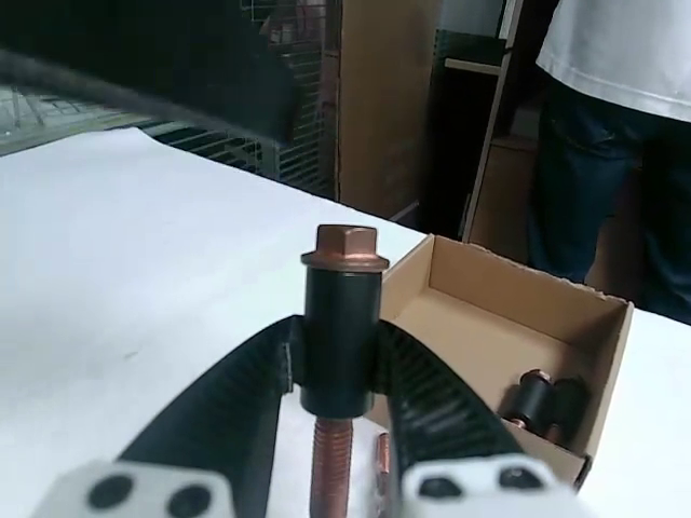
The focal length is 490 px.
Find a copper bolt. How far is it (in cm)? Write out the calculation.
Location: (329, 455)
Edges: (312, 467), (349, 470)
Size in pixels = sqrt((349 - 312)^2 + (470 - 467)^2) = 37 px
True size ≈ 1.1 cm
Distance from the camera = focal length * true size / size in pixels = 490 * 1.1 / 37 = 14.6 cm
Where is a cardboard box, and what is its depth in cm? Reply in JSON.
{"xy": [476, 307], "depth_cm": 41.5}
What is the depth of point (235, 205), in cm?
54.5
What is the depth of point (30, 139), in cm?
73.8
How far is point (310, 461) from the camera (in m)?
0.27
